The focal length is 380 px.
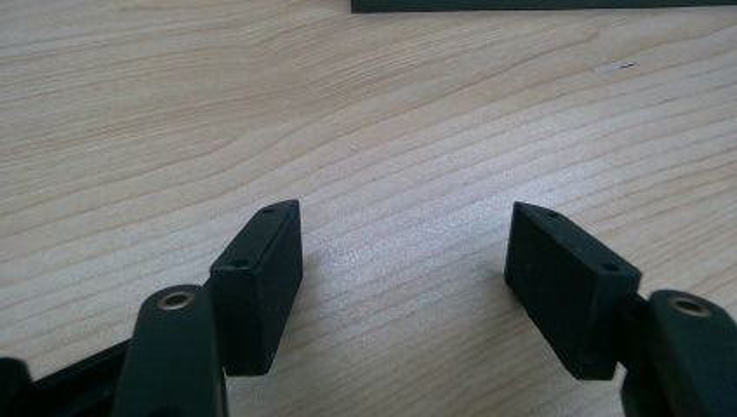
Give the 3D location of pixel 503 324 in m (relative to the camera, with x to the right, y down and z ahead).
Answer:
(0.036, 0.031, 0.102)

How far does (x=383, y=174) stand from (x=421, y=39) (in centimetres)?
7.3

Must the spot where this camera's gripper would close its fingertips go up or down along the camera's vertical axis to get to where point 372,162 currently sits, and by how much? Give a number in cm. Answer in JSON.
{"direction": "up", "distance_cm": 2.3}

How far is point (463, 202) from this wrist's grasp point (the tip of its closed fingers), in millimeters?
24

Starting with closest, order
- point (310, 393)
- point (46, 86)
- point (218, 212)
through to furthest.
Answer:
point (310, 393) → point (218, 212) → point (46, 86)

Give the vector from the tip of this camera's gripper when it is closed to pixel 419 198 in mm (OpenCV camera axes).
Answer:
(7, -11, 8)

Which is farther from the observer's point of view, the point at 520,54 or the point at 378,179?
the point at 520,54

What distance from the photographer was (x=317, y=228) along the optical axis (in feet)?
0.383

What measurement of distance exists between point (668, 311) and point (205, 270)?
108 mm

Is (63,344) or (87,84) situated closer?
(63,344)

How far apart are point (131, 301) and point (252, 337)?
60 mm

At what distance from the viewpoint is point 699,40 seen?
159 mm

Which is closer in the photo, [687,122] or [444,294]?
[444,294]

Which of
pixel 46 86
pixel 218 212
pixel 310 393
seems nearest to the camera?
pixel 310 393

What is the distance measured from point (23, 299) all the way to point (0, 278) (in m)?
0.011

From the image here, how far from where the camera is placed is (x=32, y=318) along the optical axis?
0.103 metres

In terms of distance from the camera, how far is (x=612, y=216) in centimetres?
11.8

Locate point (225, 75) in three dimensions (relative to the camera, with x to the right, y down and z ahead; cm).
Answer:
(-5.7, -5.3, 15.0)

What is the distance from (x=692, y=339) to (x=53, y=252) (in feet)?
0.504

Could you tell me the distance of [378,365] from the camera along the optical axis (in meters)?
0.097

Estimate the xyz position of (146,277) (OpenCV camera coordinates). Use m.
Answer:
(-0.064, 0.020, 0.109)

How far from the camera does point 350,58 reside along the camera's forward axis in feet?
0.509

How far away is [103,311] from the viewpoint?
0.104 meters

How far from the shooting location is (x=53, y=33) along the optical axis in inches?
6.37

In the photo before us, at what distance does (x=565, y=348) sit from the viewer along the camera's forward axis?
0.073 meters

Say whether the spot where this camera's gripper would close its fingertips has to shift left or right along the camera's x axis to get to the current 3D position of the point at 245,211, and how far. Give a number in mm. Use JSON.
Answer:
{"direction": "left", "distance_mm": 49}

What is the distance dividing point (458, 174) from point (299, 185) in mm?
53
